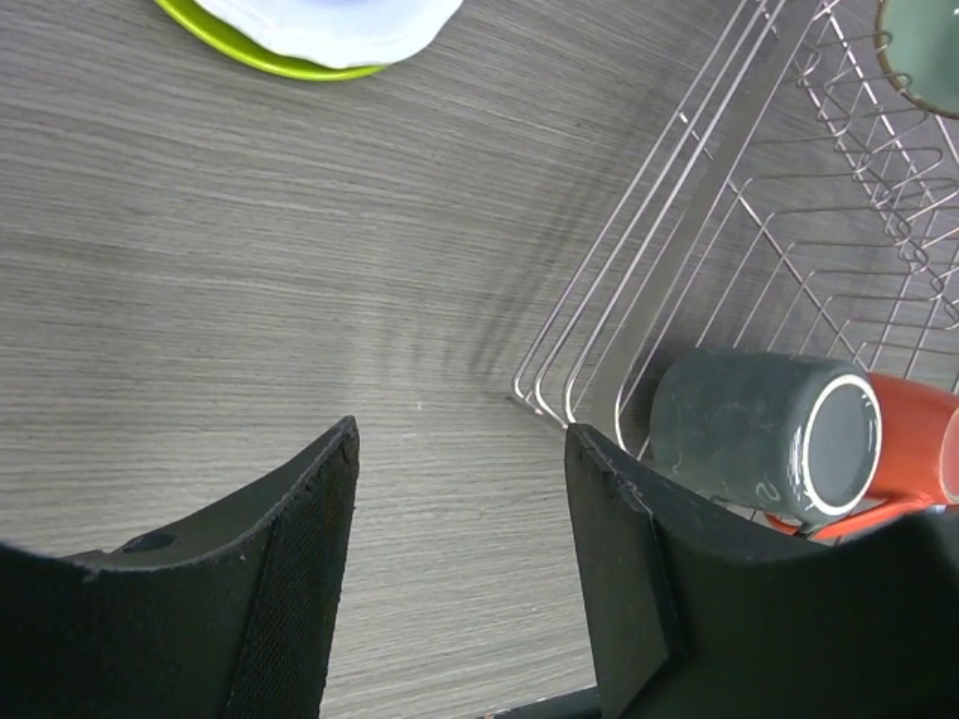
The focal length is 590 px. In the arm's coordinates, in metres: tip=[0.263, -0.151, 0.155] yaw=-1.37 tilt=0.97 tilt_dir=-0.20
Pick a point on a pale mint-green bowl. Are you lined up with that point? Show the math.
Pale mint-green bowl: pixel (920, 56)
Going straight down, the gripper lands at: (317, 397)
Error right in the image ≈ 0.340 m
Error up in the image ≈ 0.202 m
Image right, in the arm's axes = (cos(yaw), sin(yaw)) = (cos(-1.37), sin(-1.37)) = (0.199, -0.980)
Image up, in the arm's axes = (-sin(yaw), cos(yaw)) = (0.980, 0.199)
Move = error right × image right + error up × image up = 0.340 × (0.199, -0.980) + 0.202 × (0.980, 0.199) = (0.266, -0.293) m
New position = tip + move = (0.263, -0.151) + (0.266, -0.293) = (0.529, -0.444) m
Length of the move = √(0.266² + (-0.293)²) = 0.396 m
Lined up (within 0.02 m)? 0.396 ≥ 0.02, so no
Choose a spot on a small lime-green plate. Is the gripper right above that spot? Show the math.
Small lime-green plate: pixel (221, 36)
Going straight down, the gripper lands at: (317, 397)
Error right in the image ≈ -0.045 m
Error up in the image ≈ 0.142 m
Image right, in the arm's axes = (cos(yaw), sin(yaw)) = (cos(-1.37), sin(-1.37)) = (0.199, -0.980)
Image up, in the arm's axes = (-sin(yaw), cos(yaw)) = (0.980, 0.199)
Move = error right × image right + error up × image up = -0.045 × (0.199, -0.980) + 0.142 × (0.980, 0.199) = (0.130, 0.072) m
New position = tip + move = (0.263, -0.151) + (0.130, 0.072) = (0.393, -0.079) m
Length of the move = √(0.130² + 0.072²) = 0.149 m
Lined up (within 0.02 m)? 0.149 ≥ 0.02, so no
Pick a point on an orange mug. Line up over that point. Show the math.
Orange mug: pixel (917, 472)
Going straight down, the gripper lands at: (317, 397)
Error right in the image ≈ 0.287 m
Error up in the image ≈ -0.043 m
Image right, in the arm's axes = (cos(yaw), sin(yaw)) = (cos(-1.37), sin(-1.37)) = (0.199, -0.980)
Image up, in the arm's axes = (-sin(yaw), cos(yaw)) = (0.980, 0.199)
Move = error right × image right + error up × image up = 0.287 × (0.199, -0.980) + (-0.043) × (0.980, 0.199) = (0.015, -0.290) m
New position = tip + move = (0.263, -0.151) + (0.015, -0.290) = (0.278, -0.441) m
Length of the move = √(0.015² + (-0.290)²) = 0.290 m
Lined up to begin with (within 0.02 m)? 0.290 ≥ 0.02, so no
